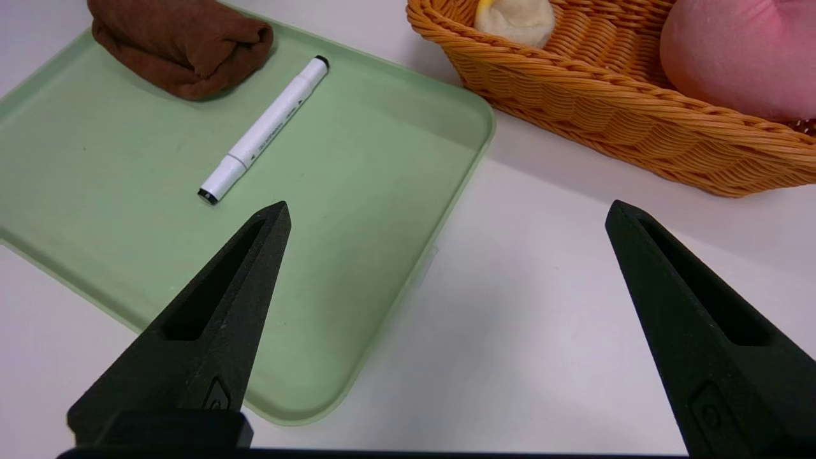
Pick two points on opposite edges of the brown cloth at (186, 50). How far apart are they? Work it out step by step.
Actual size ≈ 13.0 cm
Opposite edges: (107, 50), (269, 50)
Size in pixels = 269 - 107 = 162 px
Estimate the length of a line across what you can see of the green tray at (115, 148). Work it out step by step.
Actual size ≈ 27.5 cm
Opposite edges: (128, 325), (298, 30)
Size in pixels = √((298 - 128)² + (325 - 30)²) = 340 px
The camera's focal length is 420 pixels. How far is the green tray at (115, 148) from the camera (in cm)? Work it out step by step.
Distance = focal length × actual size / size in pixels = 420 × 27.5 / 340 = 34.0 cm
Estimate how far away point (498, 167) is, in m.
0.310
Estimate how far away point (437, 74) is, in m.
0.351
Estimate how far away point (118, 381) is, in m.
0.064
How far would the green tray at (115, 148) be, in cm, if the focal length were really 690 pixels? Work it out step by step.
Distance = focal length × actual size / size in pixels = 690 × 27.5 / 340 = 55.8 cm
